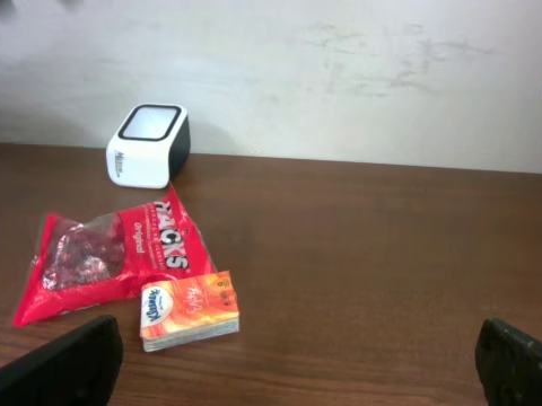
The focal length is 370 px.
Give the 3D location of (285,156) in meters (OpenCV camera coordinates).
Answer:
(0.026, -0.082, 0.642)

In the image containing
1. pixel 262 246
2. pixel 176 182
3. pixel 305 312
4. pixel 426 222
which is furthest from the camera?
pixel 176 182

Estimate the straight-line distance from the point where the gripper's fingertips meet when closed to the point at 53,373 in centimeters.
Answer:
5.3

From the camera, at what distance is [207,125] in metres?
0.634

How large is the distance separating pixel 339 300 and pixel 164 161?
0.311 metres

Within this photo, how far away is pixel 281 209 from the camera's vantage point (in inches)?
19.22

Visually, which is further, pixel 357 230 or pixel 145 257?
pixel 357 230

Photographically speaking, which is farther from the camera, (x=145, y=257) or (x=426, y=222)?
(x=426, y=222)

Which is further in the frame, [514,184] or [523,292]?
[514,184]

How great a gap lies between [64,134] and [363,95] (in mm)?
527

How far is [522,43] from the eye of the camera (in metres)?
0.505

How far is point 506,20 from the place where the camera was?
1.626 ft

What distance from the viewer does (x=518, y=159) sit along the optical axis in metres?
0.587

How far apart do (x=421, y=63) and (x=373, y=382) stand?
0.467m

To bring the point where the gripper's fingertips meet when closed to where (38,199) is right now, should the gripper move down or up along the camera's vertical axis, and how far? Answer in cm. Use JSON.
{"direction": "up", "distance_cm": 4.0}

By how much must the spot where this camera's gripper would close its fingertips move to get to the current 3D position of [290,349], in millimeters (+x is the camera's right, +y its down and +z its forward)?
(10, 84, 201)

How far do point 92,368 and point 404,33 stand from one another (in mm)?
575

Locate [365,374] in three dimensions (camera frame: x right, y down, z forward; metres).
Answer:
(0.072, 0.131, 0.273)

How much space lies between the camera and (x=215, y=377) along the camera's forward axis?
0.276 m

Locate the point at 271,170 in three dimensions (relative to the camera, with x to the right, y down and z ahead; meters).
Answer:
(0.002, -0.052, 0.593)

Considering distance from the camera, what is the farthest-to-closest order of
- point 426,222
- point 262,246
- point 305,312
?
point 426,222
point 262,246
point 305,312

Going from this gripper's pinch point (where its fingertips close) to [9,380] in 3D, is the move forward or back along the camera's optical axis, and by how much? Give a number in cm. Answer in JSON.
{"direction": "back", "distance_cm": 3.0}

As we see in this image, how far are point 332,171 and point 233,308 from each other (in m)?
0.348

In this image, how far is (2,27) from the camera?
601 mm

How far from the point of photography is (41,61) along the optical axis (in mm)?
619

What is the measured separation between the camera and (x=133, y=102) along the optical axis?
63.1 cm

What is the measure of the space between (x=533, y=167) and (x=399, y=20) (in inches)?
13.38
